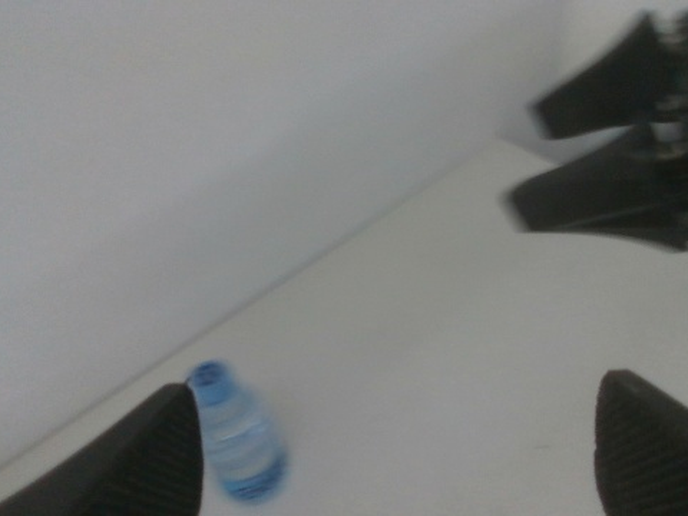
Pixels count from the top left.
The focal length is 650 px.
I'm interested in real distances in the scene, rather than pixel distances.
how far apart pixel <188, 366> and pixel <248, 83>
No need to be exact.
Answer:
about 31 cm
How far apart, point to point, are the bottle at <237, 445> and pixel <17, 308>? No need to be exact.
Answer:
about 23 cm
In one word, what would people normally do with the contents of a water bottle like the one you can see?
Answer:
Drink
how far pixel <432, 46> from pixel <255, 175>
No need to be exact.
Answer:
about 26 cm
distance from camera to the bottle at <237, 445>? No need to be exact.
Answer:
about 53 cm
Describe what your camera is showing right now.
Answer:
A small translucent blue bottle stands on a plain pale surface beside a light grey wall, with dark, blurry gripper parts at the edges of the view.
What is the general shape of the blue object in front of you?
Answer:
Cylindrical with a narrower top
